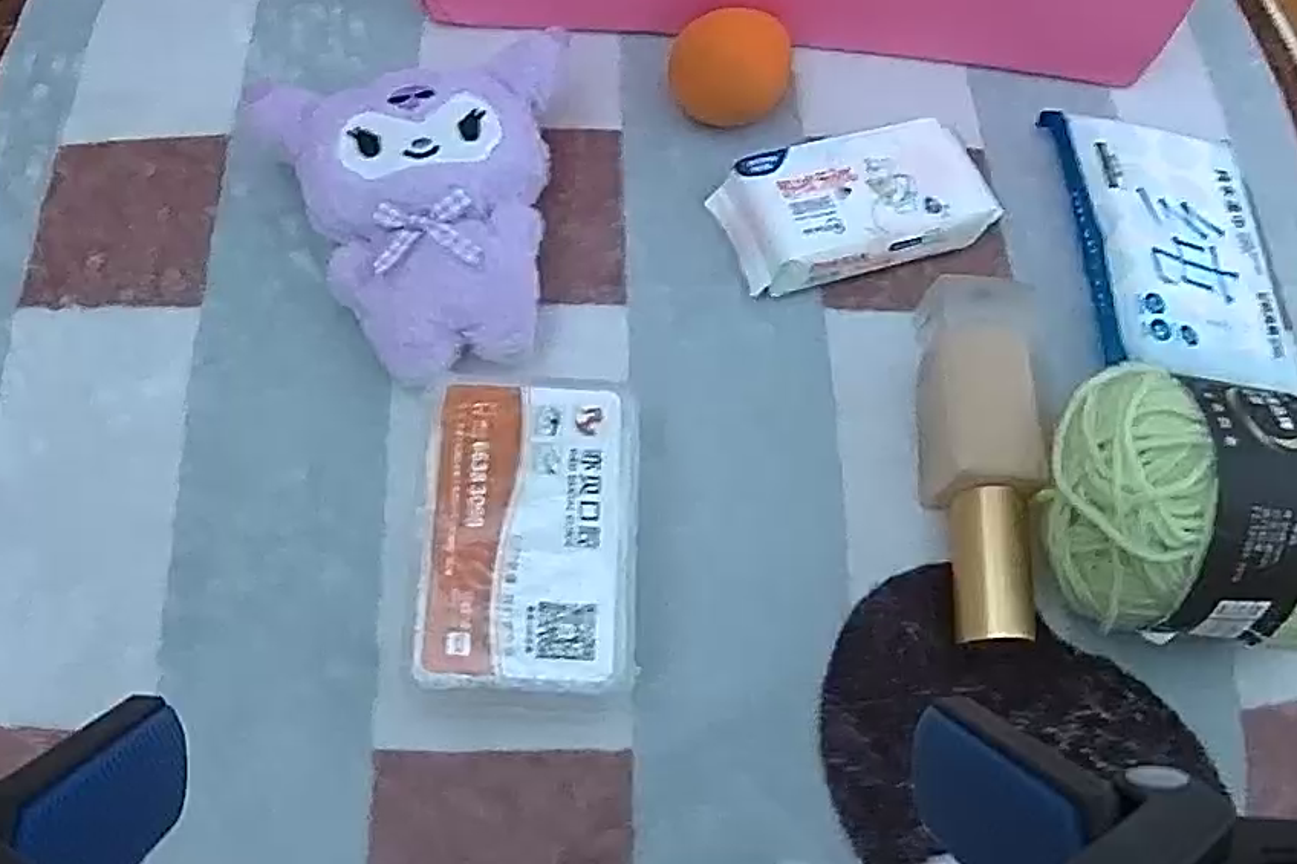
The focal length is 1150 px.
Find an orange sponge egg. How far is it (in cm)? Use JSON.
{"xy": [728, 63], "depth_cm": 36.1}
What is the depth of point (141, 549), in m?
0.33
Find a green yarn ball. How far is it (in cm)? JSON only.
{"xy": [1233, 502], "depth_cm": 26.2}
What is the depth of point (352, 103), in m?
0.35
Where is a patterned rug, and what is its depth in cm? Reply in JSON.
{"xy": [219, 354], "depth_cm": 35.5}
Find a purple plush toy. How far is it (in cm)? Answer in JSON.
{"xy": [418, 204], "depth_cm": 33.4}
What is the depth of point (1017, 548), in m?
0.31
